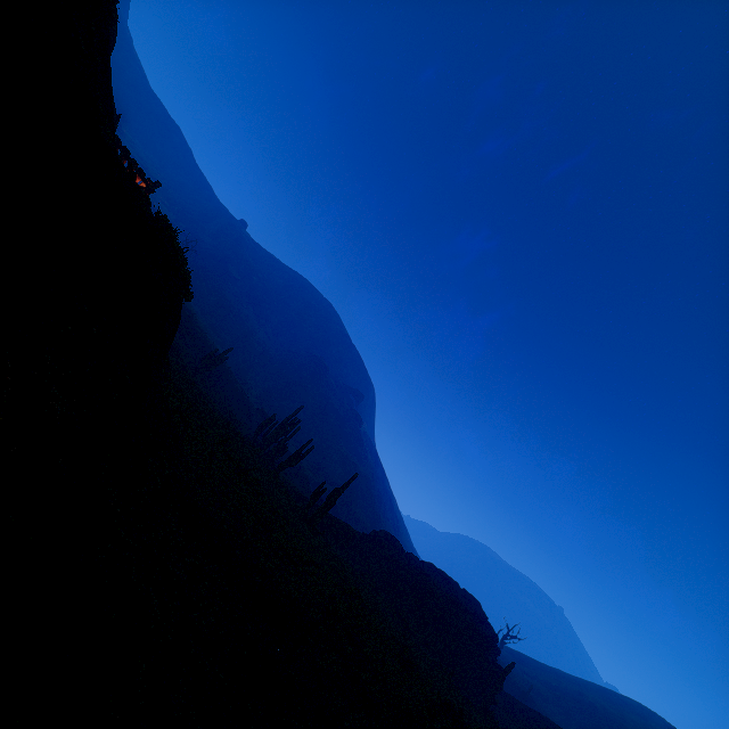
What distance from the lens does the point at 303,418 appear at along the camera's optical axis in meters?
66.8

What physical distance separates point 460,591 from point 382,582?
26.2ft

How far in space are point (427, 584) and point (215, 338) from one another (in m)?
49.9

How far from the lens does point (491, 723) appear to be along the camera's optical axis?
20219 mm

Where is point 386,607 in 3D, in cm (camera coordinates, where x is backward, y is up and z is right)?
(-2172, -1449, 132)

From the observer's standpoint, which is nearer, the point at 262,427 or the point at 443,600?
the point at 443,600

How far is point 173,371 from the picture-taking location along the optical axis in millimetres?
21016

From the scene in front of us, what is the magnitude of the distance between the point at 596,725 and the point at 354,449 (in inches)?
2187

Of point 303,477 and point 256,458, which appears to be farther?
point 303,477

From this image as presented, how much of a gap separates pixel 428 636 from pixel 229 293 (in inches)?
2807

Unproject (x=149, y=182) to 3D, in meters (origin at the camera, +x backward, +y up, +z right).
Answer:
(-15.73, 7.84, -9.26)

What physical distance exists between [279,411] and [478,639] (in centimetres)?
4542

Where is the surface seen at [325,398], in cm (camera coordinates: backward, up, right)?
(-7725, -712, -833)

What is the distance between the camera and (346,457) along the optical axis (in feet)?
219

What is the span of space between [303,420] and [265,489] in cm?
5069

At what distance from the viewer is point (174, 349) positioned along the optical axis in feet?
96.0

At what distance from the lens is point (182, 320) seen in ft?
130

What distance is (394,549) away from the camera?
3167 centimetres

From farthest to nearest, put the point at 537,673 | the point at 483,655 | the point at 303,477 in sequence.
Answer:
the point at 537,673 → the point at 303,477 → the point at 483,655

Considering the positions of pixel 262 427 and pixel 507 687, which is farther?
pixel 507 687

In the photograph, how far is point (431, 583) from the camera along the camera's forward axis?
86.2ft

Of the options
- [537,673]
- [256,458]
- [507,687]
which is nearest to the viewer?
[256,458]

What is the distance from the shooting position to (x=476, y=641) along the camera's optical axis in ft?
83.0
